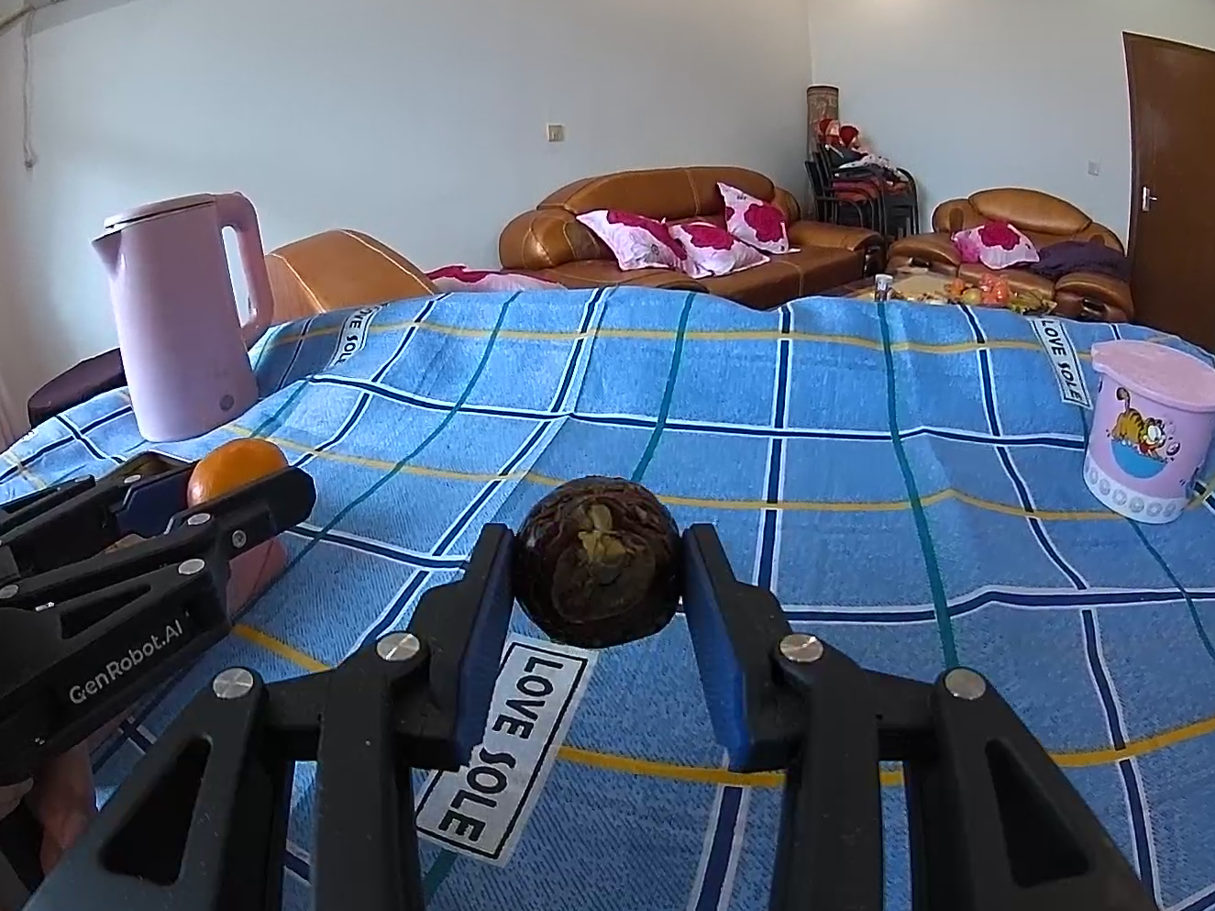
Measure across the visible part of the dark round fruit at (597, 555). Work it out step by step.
True size ≈ 3.6 cm
Edges: (597, 476), (597, 649)
Size in the image = 649 - 476 = 173 px
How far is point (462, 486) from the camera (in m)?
0.321
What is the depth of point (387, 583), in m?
0.246
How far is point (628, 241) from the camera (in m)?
2.308
